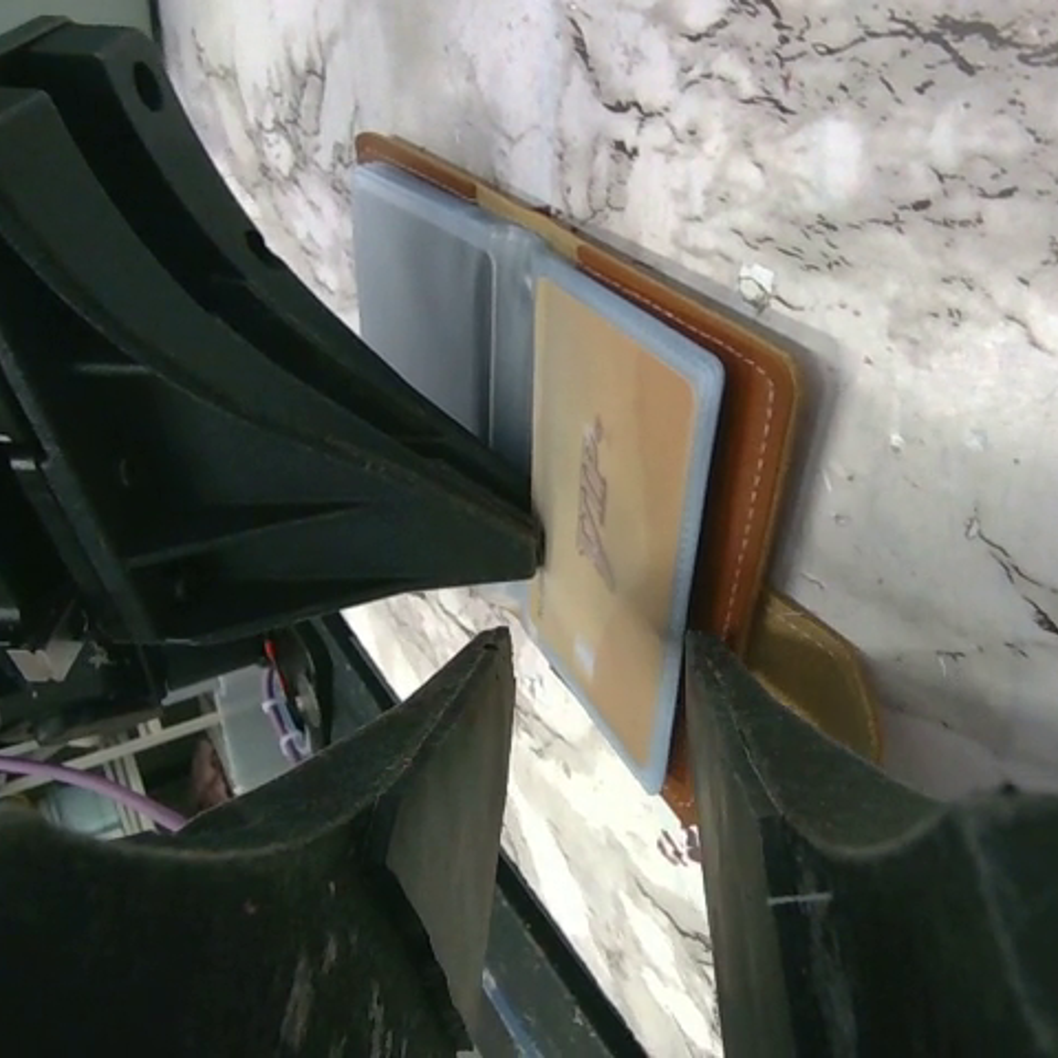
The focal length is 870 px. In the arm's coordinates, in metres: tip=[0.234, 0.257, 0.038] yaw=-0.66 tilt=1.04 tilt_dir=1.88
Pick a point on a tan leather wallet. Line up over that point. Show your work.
Tan leather wallet: at (803, 660)
Spot straight below the gripper: (657, 627)
Gap right in the image: about 0.026 m
Gap up in the image: about 0.001 m
Image right, in the arm's axes = (cos(yaw), sin(yaw)) = (cos(-0.66), sin(-0.66)) = (0.790, -0.613)
Image up, in the arm's axes = (-sin(yaw), cos(yaw)) = (0.613, 0.790)
Move = gap right * image right + gap up * image up = 0.026 * (0.790, -0.613) + 0.001 * (0.613, 0.790) = (0.021, -0.015) m
Goal = tip + move = (0.234, 0.257) + (0.021, -0.015) = (0.255, 0.242) m
Distance to move = sqrt(0.021^2 + (-0.015)^2) = 0.026 m
Lined up before moving (within 0.02 m)? 0.026 >= 0.02, so no
